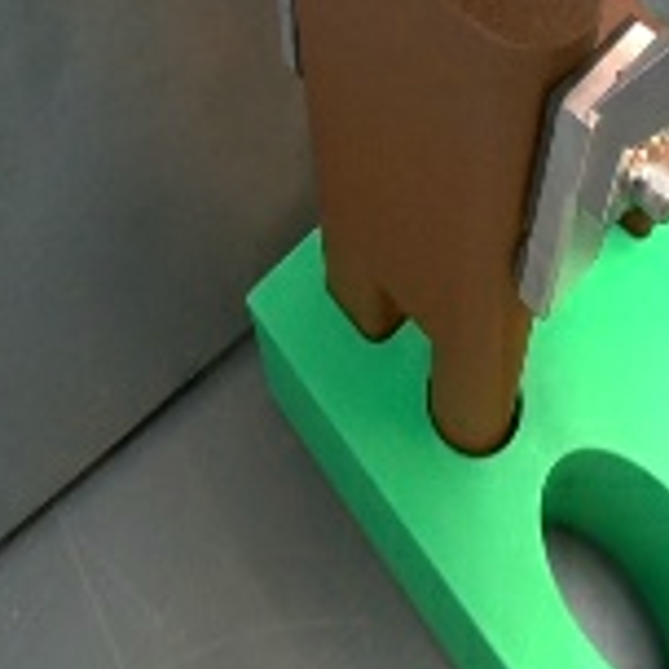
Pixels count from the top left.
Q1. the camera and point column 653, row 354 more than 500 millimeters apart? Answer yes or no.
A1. no

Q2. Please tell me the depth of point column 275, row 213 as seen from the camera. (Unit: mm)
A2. 255 millimeters

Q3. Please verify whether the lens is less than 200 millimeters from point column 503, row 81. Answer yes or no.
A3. yes

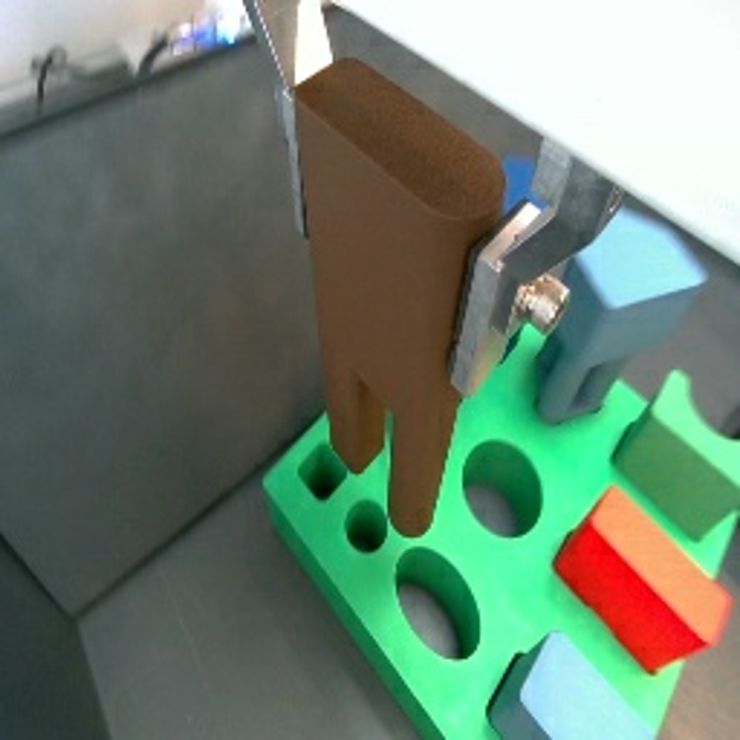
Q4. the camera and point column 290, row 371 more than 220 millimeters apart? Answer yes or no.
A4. yes

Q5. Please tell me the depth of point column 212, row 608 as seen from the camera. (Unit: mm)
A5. 302 millimeters

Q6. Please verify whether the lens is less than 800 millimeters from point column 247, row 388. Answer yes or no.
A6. yes

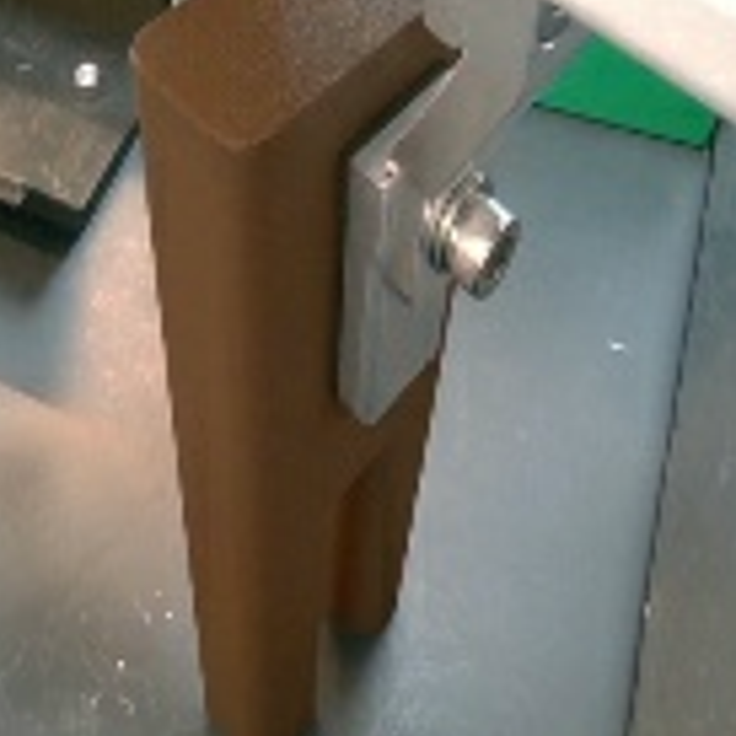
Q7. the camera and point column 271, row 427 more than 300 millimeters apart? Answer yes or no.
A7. no

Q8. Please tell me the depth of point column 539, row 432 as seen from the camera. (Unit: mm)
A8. 277 millimeters

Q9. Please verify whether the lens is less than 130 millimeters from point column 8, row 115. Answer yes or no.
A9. no

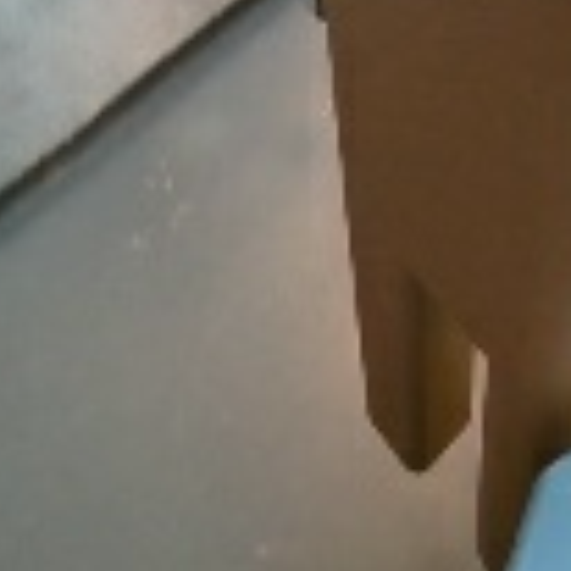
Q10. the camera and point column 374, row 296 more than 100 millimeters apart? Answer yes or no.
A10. yes

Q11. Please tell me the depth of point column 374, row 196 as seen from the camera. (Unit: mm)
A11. 181 millimeters

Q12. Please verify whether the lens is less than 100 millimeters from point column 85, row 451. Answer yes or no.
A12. no

